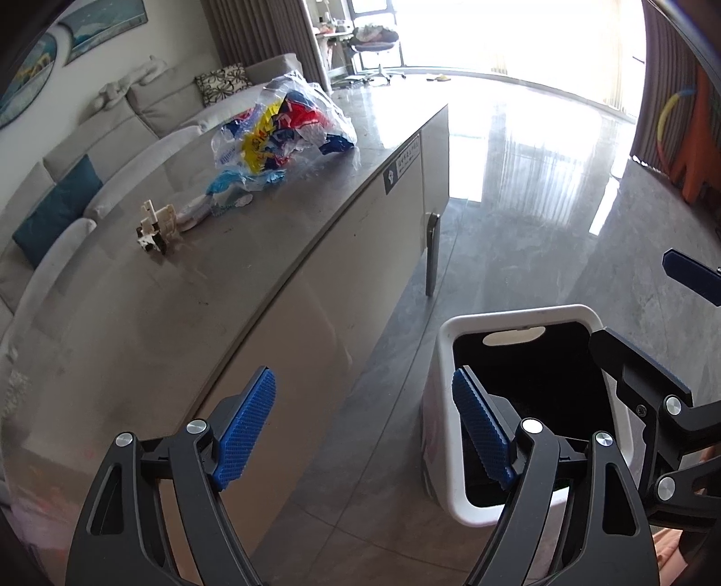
The scene depth at pixel column 346, row 537 is 14.4 inches.
Of pixel column 457, row 341 and pixel column 344, row 98, the one in front from the camera's view is pixel column 457, row 341.
With pixel column 264, row 323 set to zero depth, pixel column 390, row 312 sits at 9.9 inches.
Of pixel column 456, row 150 and pixel column 334, row 342, the shallower in depth is pixel column 334, row 342.
Taking depth into account, pixel column 456, row 150 and pixel column 457, row 341 are 46.0 inches apart.
Pixel column 346, row 537 lies at a distance from pixel column 344, row 98 of about 33.9 inches.
Measured in 3D, the distance from pixel column 264, row 323 to pixel column 334, row 342 is 4.6 inches.
